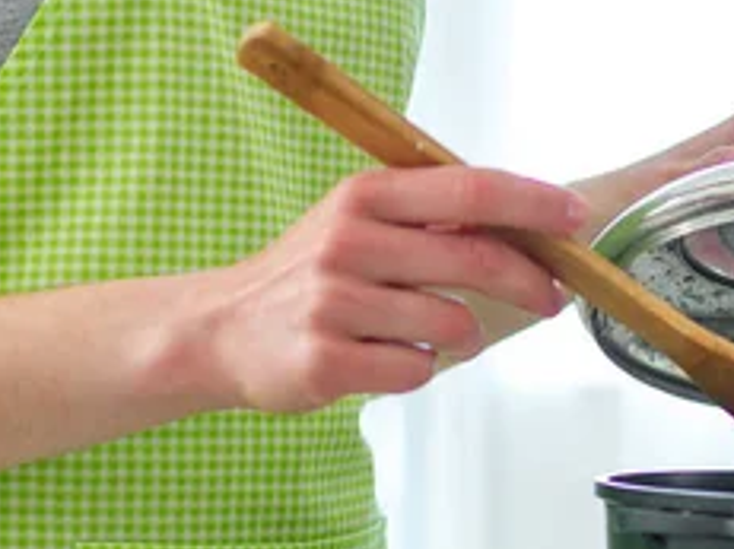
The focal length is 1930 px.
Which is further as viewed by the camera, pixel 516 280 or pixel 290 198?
pixel 290 198

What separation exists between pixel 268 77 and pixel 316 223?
2.4 inches

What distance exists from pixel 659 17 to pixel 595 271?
1975 mm

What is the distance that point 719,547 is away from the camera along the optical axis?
0.73 metres

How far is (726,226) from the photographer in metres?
0.83

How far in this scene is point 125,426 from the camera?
2.60 ft

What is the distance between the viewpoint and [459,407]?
8.51ft

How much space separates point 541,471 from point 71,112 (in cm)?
182

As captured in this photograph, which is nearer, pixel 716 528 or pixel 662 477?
pixel 716 528

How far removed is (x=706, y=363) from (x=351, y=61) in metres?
0.34

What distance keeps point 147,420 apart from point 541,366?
189 cm

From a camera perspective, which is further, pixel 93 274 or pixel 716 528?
pixel 93 274

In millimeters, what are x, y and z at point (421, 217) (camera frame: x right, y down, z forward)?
(19, -20, 691)

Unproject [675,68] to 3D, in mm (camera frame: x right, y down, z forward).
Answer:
(421, -282, 2630)

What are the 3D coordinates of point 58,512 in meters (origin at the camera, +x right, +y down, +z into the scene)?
(-0.14, 0.11, 0.89)

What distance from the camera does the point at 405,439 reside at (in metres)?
2.59

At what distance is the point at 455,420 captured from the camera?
2596mm

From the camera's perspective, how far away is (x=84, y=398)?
2.54 ft

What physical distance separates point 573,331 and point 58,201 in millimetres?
1809

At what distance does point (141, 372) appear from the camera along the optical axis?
757 mm

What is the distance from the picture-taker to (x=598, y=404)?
104 inches
